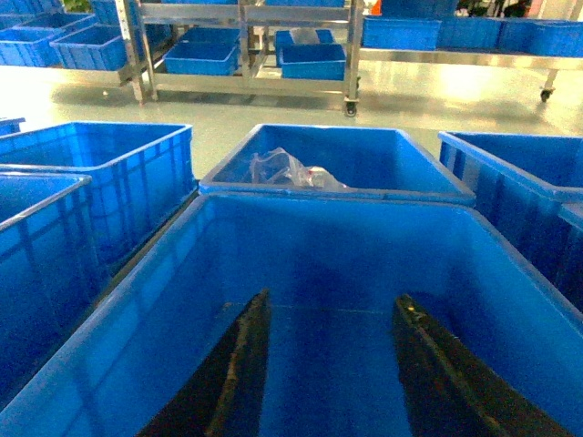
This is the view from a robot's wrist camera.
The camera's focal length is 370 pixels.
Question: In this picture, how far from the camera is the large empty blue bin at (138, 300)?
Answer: approximately 267 millimetres

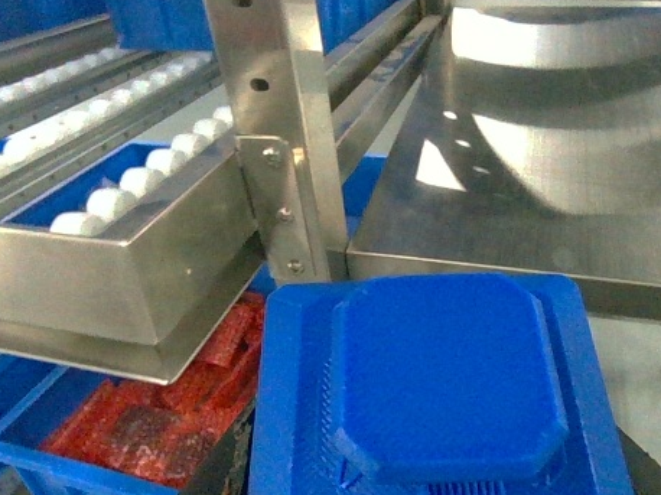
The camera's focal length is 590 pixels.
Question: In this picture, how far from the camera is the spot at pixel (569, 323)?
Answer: approximately 76 millimetres

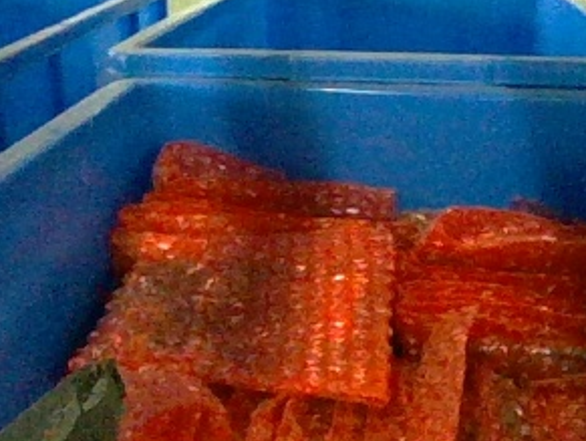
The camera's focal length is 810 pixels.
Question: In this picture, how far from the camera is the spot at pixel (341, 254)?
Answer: approximately 399 millimetres

